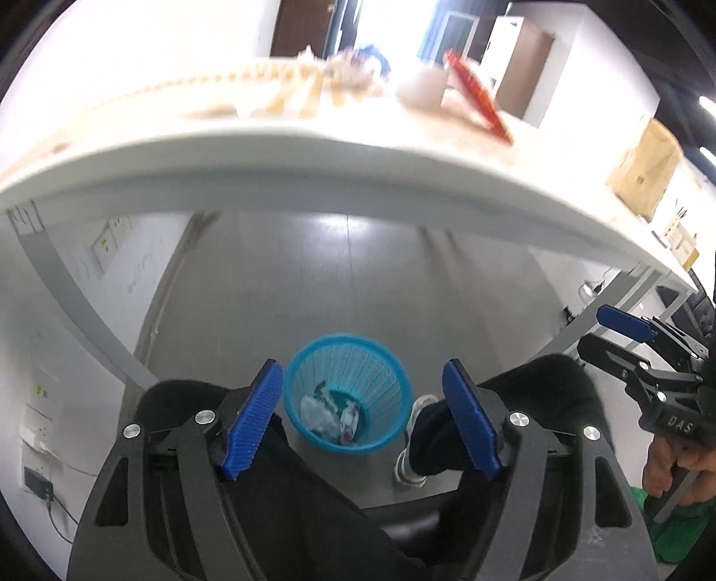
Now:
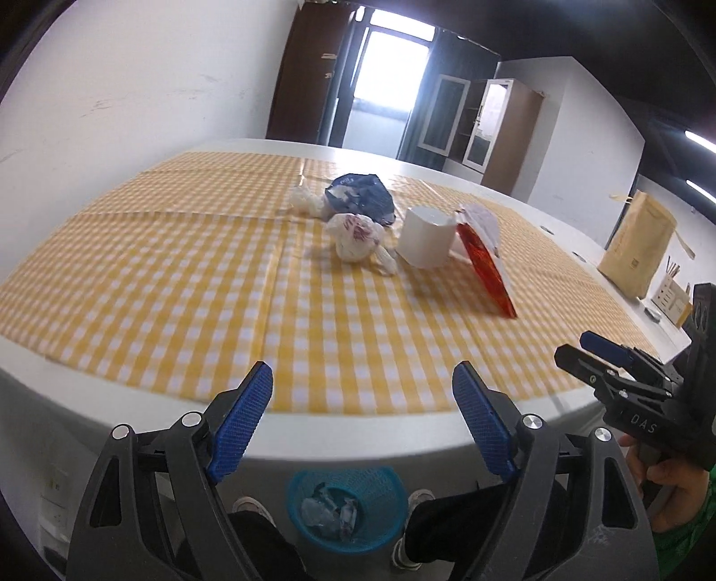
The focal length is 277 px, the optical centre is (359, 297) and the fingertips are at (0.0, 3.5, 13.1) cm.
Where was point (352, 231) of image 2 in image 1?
[349, 60]
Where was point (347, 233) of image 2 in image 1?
[345, 62]
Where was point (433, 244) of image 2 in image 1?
[428, 78]
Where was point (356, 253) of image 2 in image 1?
[353, 75]
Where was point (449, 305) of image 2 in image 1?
[443, 118]
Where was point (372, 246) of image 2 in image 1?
[368, 73]
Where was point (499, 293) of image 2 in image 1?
[494, 116]
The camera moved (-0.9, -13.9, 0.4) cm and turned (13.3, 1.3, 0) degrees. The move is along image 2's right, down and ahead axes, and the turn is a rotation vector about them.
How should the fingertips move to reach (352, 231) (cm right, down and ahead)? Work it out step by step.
Match in image 1: (349, 60)
Lens distortion: too large to triangulate
Estimated depth ≈ 27.0 cm
Right of the camera = (x − centre x) × depth ÷ focal length = (352 − 359) × 27.0 ÷ 277 = -0.7 cm
Down from the camera = (y − centre y) × depth ÷ focal length = (231 − 297) × 27.0 ÷ 277 = -6.4 cm
From the fingertips = (right, down, depth) − fingertips = (-0.7, -6.4, 27.0) − (0.0, 3.5, 13.1) = (-0.7, -9.9, 13.9) cm
If I closed now, would that point be between the fingertips? no
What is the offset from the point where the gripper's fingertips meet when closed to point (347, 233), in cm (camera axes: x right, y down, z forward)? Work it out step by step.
Match in image 1: (345, 62)
Lens distortion: too large to triangulate
Estimated depth ≈ 27.3 cm
Right of the camera ≈ -1.2 cm
Down from the camera ≈ -6.5 cm
From the fingertips = (right, down, depth) − fingertips = (-1.2, -6.5, 27.3) − (0.0, 3.5, 13.1) = (-1.2, -10.0, 14.2) cm
If I closed now, would that point be between the fingertips? no
